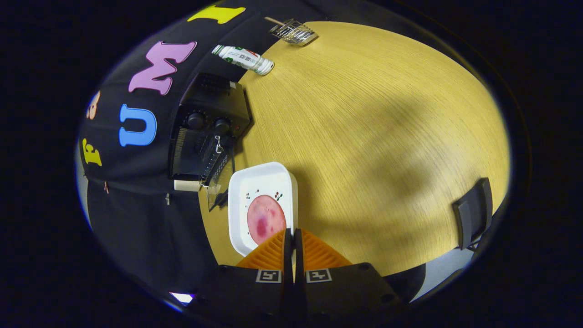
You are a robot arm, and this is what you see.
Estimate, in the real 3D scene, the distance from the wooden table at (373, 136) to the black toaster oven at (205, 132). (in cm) 34.0
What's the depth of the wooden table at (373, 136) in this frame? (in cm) 17.0
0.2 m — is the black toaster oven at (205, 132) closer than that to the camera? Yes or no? No.
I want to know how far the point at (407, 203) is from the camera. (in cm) 13.8
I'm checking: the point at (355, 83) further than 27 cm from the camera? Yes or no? No.
